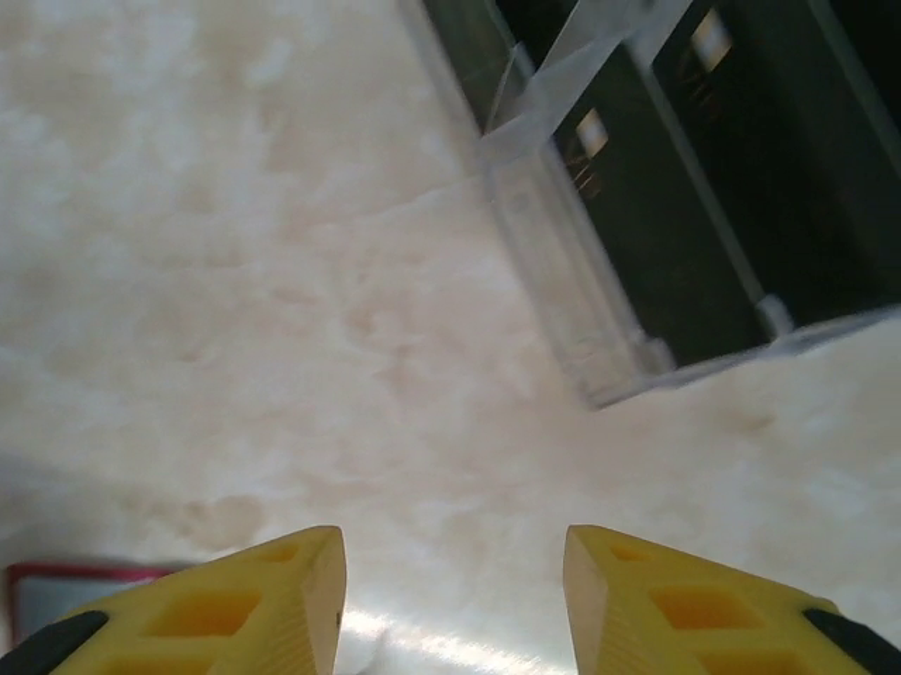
How far forward, along the gripper's axis, is the red card holder at column 71, row 574 from the tips of the jaws (cm)?
Answer:
11.8 cm forward.
Is the gripper going to be short of the black credit cards at column 662, row 211 even after moving 10 cm in the direction it points?
Answer:
nope
What lateral offset do the fingertips have to make up to be aligned with the red card holder at column 71, row 574 (cm)?
Answer:
From here, 18.0 cm left.
